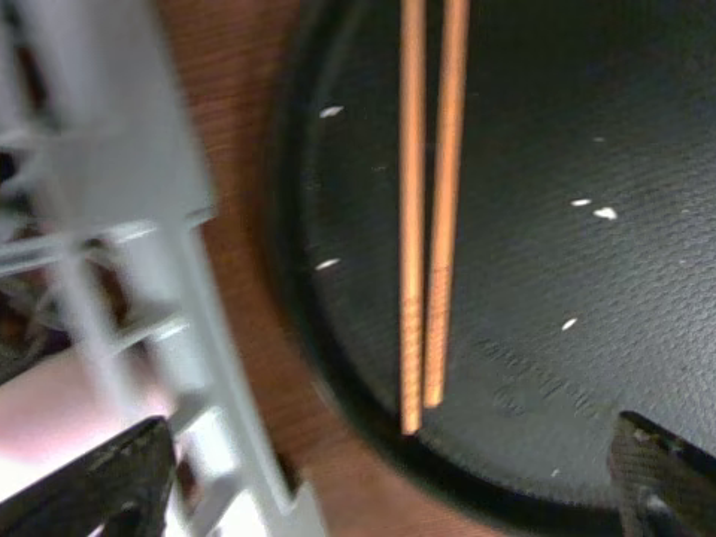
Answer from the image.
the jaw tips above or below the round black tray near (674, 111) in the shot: below
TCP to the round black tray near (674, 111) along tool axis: 6 in
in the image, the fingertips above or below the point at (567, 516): above
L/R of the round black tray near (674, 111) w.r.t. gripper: right
